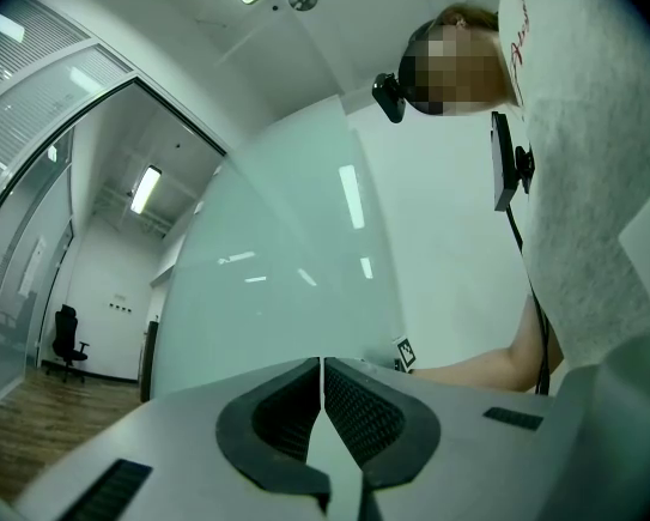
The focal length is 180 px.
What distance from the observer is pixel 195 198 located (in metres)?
2.920

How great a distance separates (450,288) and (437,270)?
0.062 metres

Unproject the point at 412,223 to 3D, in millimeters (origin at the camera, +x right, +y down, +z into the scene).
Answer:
(287, -124, 560)

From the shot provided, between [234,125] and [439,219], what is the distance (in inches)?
64.59

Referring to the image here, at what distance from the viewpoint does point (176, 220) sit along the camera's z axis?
324.3cm

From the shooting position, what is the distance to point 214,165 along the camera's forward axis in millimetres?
2558

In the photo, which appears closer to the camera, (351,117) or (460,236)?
(460,236)

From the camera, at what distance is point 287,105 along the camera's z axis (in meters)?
1.928

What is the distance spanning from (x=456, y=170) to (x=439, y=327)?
0.559 m

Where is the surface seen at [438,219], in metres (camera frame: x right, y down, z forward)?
(0.361, -0.132, 0.518)

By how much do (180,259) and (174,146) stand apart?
285.4cm

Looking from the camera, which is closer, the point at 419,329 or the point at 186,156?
the point at 419,329

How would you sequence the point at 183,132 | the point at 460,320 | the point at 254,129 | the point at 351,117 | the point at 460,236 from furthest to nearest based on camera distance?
the point at 183,132 → the point at 254,129 → the point at 351,117 → the point at 460,236 → the point at 460,320

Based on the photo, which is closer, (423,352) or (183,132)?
(423,352)

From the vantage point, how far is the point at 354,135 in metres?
0.937

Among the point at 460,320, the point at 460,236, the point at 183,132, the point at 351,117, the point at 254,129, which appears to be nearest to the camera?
the point at 460,320

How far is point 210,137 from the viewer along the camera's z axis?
0.992m

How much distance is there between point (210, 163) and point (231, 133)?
6.149 feet

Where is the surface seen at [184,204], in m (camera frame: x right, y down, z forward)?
(-2.758, -1.150, 2.969)

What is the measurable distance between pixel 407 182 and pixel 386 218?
0.591 ft

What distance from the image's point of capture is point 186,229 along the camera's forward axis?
263.8cm

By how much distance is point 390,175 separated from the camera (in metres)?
0.687

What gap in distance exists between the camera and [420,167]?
0.634 m
